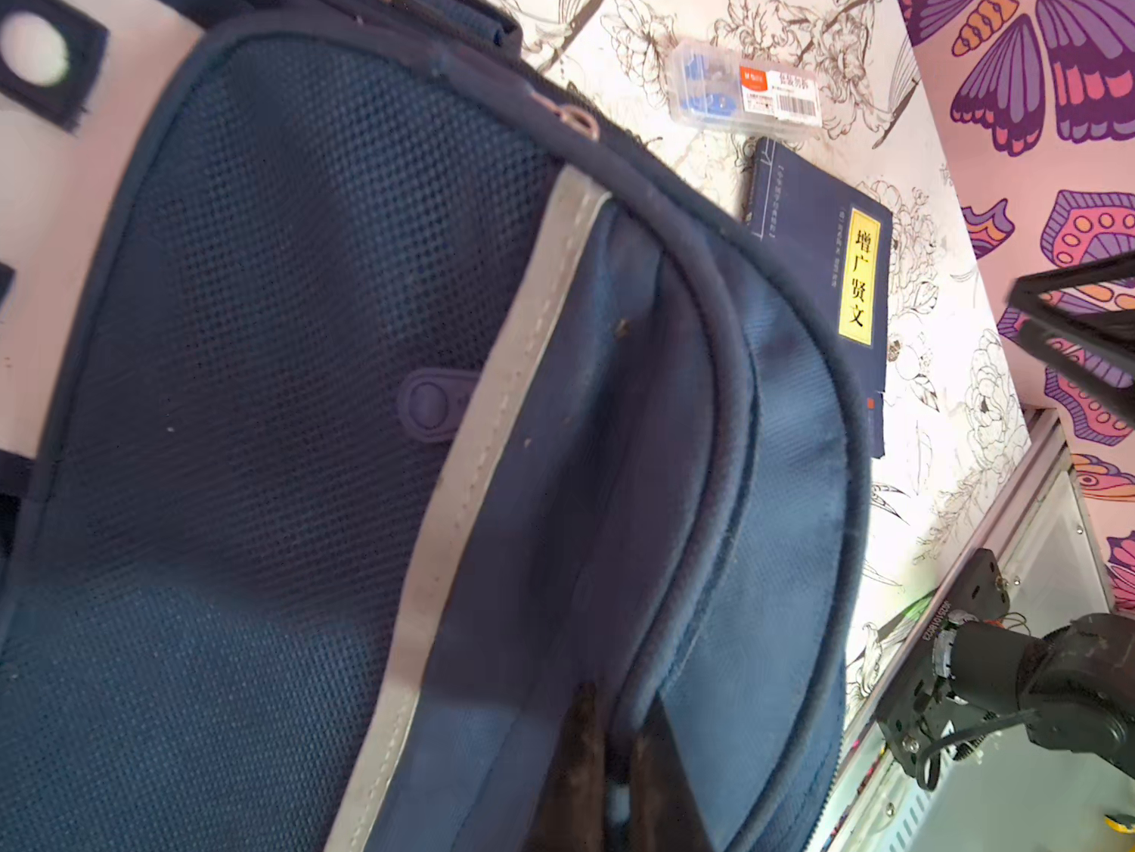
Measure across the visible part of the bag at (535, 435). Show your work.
Real size ≈ 18.2 cm
Opposite edges: (43, 435), (863, 435)
Apparent size = 863 − 43 = 820 px
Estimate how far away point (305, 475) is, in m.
0.111
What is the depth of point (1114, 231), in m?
0.463
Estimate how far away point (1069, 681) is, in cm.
34.1
